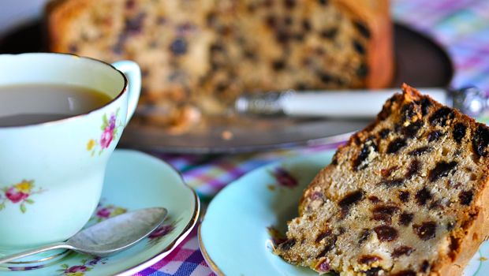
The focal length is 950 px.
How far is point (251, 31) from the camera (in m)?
0.730
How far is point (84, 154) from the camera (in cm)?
42.8
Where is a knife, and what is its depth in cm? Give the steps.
Pixel: (350, 101)
Endpoints: (234, 106), (485, 98)
Size in the image = √((485 − 234)² + (106 − 98)²) = 251 px
Physical size ≈ 16.3 cm
Depth = focal length × physical size / size in the image = 950 × 16.3 / 251 = 61.7 cm
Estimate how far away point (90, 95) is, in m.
0.460
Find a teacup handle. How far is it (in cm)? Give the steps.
Pixel: (132, 84)
Endpoints: (128, 61), (128, 121)
Size in the image = 121 − 61 = 60 px
Physical size ≈ 3.0 cm
Depth = focal length × physical size / size in the image = 950 × 3.0 / 60 = 47.5 cm
